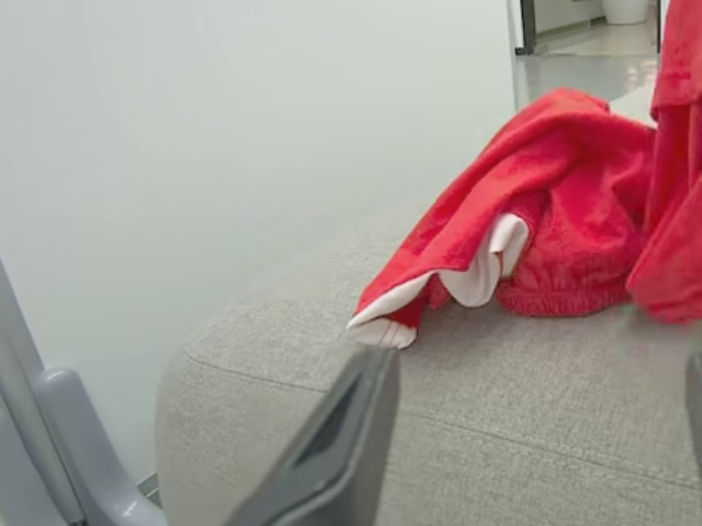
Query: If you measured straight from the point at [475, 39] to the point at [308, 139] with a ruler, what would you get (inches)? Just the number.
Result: 17.8
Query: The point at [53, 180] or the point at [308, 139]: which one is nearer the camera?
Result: point at [53, 180]
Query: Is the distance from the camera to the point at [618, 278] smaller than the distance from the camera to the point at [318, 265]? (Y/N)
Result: Y.
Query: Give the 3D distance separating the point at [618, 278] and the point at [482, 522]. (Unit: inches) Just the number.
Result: 5.8
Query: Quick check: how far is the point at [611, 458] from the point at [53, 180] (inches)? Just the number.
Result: 23.0
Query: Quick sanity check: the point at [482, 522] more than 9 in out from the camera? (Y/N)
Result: Y.
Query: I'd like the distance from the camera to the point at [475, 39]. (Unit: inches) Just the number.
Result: 49.6
